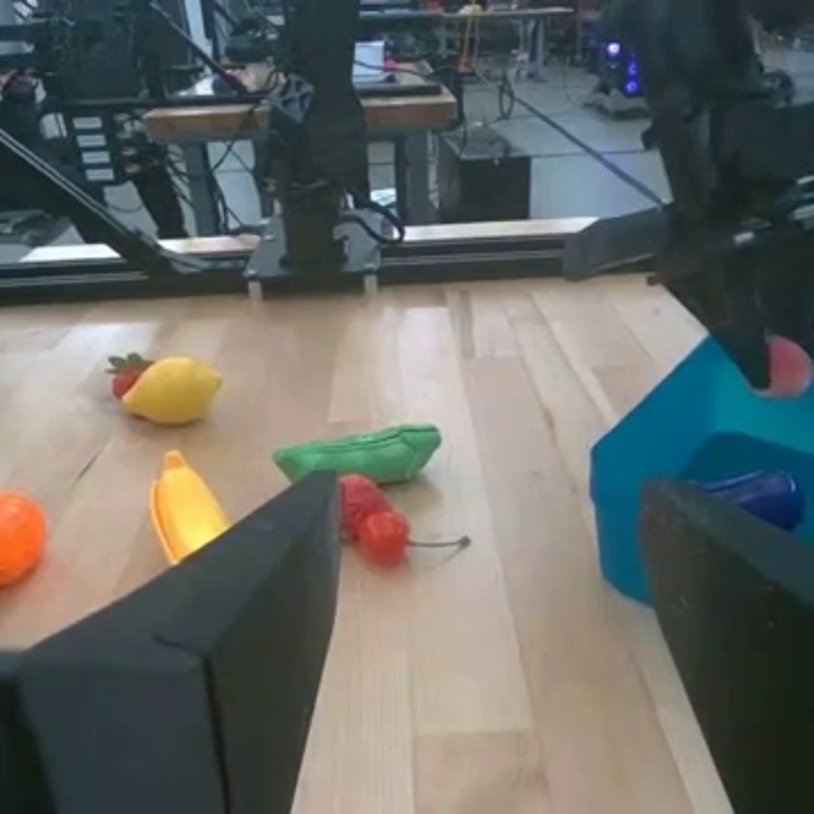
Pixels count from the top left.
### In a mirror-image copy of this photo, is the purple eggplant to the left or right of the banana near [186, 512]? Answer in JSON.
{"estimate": "left"}

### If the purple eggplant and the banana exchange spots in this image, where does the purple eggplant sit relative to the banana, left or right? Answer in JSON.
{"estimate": "left"}

